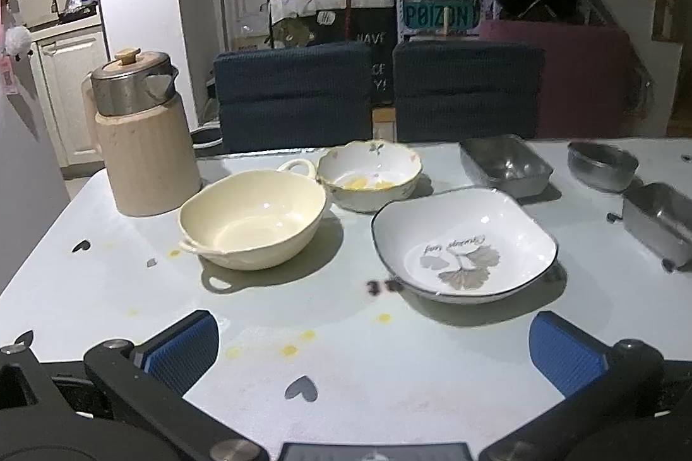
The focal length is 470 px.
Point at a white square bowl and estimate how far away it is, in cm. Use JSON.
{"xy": [464, 244], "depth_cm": 54.6}
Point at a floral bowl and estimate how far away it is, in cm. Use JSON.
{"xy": [366, 175], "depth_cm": 69.6}
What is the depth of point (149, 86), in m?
0.561
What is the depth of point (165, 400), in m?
0.072
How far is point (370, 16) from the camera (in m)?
2.089
